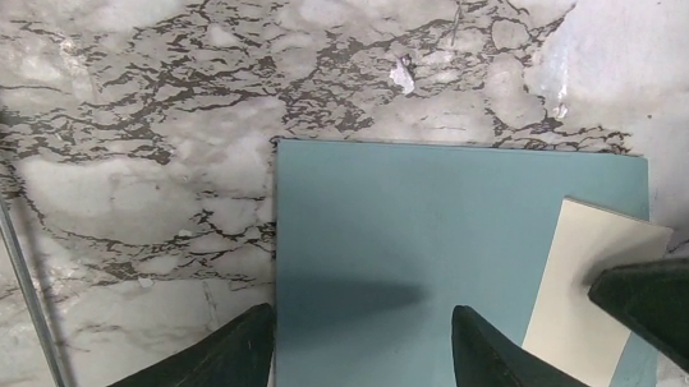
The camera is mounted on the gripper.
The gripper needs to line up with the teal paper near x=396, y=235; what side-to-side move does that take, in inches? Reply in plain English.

The sideways correction needed to align the end effector with the teal paper near x=396, y=235 is 0.4 inches to the right.

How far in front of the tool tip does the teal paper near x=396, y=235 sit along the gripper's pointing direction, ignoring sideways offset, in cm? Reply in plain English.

Measured along the approach axis, the fingertips are short of the teal paper near x=396, y=235 by 2.5 centimeters.

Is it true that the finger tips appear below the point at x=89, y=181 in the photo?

Yes.

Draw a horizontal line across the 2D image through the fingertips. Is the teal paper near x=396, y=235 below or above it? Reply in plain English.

In the 2D image, the teal paper near x=396, y=235 is above the fingertips.

